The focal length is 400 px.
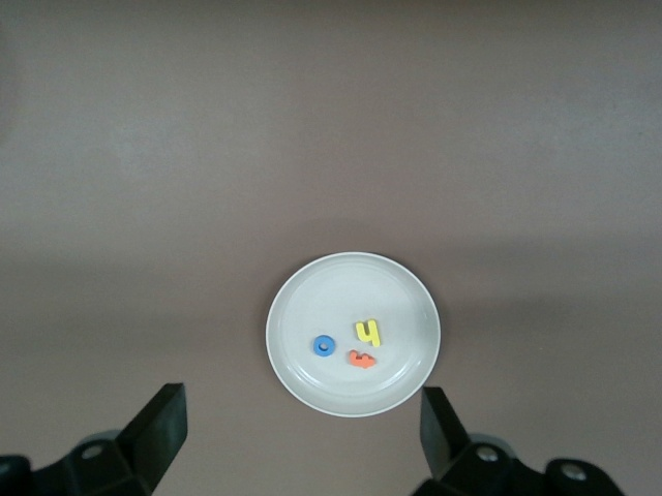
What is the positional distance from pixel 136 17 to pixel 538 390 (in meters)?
0.630

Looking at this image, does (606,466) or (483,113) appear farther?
(606,466)

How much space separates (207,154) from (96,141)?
0.127 metres

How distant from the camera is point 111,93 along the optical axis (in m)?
0.440

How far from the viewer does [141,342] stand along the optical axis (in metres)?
0.488

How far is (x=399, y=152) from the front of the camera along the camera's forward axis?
0.444 metres

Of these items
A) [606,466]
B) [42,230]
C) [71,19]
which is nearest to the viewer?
[71,19]

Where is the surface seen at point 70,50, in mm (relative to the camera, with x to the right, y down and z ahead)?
(-287, -218, 433)

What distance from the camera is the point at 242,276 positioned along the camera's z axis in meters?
0.472

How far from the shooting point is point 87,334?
48.8cm

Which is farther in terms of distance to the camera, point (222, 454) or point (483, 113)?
point (222, 454)

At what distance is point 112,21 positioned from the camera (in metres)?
0.427

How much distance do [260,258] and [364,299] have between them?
0.131 meters

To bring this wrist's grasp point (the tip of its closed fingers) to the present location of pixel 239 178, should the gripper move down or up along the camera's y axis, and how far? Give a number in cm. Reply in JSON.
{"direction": "up", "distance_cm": 14.1}

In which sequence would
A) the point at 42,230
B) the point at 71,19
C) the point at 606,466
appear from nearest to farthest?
the point at 71,19 < the point at 42,230 < the point at 606,466

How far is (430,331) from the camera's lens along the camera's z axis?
460mm

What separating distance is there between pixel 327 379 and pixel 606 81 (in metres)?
0.458

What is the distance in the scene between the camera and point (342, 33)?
424 mm

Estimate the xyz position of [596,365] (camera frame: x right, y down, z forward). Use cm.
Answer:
(31.7, 14.0, 47.9)

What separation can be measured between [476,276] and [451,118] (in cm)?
18.1

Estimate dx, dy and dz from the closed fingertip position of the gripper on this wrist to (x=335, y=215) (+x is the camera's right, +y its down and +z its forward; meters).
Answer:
(0.013, -0.099, 0.293)

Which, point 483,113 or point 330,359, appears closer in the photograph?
point 483,113

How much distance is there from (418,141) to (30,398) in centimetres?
57.4

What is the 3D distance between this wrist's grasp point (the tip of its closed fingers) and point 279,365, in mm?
318

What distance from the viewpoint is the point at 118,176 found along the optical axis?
0.455 metres

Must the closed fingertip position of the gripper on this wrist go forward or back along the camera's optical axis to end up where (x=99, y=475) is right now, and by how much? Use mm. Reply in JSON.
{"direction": "back", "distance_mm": 67}

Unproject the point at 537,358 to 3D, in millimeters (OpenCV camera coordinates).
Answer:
(246, 131, 479)
